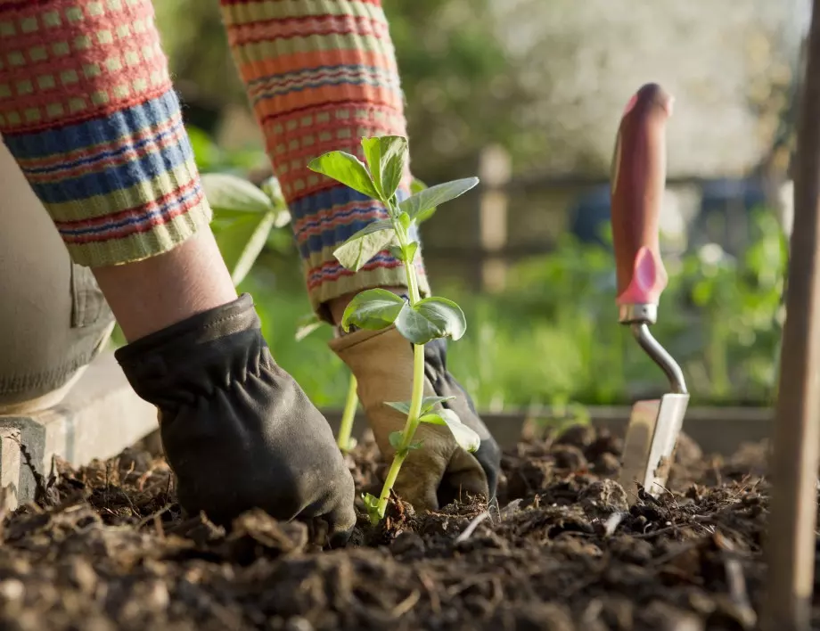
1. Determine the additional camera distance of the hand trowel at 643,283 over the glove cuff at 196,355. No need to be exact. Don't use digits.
six inches
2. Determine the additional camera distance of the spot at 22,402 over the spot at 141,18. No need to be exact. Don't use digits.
seven inches
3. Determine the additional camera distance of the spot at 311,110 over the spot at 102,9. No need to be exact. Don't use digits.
seven inches
